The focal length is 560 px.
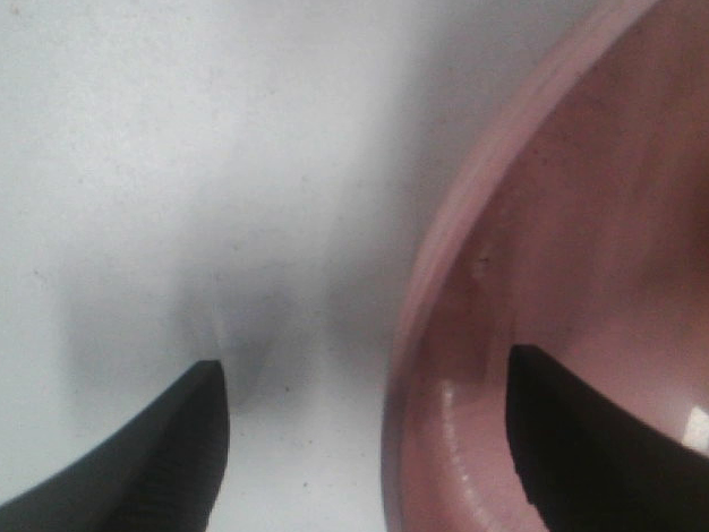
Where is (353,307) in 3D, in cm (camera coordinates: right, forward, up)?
(0.0, 12.2, -0.9)

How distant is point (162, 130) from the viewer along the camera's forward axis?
103mm

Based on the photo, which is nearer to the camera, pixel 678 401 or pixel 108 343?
pixel 108 343

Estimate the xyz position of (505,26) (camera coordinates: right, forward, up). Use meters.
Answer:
(0.028, 0.104, 0.044)

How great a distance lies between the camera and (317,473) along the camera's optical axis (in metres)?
0.137

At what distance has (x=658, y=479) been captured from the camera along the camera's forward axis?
7.7cm

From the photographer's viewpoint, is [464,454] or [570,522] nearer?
[570,522]

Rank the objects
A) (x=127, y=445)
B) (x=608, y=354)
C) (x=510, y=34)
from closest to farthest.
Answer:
(x=127, y=445) < (x=510, y=34) < (x=608, y=354)

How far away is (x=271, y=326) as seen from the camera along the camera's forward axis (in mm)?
121

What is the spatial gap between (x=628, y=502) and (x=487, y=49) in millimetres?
78

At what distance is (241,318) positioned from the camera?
11.9 centimetres

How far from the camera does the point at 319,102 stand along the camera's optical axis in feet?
0.344

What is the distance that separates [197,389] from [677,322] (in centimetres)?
10.5

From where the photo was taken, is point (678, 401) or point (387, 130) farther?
point (678, 401)

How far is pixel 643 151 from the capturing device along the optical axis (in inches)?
4.47

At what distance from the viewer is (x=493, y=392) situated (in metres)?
0.126

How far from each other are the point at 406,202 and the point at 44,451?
0.094 meters

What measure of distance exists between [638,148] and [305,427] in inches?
3.66

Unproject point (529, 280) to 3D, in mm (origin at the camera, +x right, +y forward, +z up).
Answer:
(36, 117, -3)

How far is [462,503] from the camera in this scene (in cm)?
14.1

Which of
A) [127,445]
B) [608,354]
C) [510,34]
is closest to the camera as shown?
[127,445]

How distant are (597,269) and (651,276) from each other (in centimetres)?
1.4

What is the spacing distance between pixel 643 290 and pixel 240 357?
89 mm
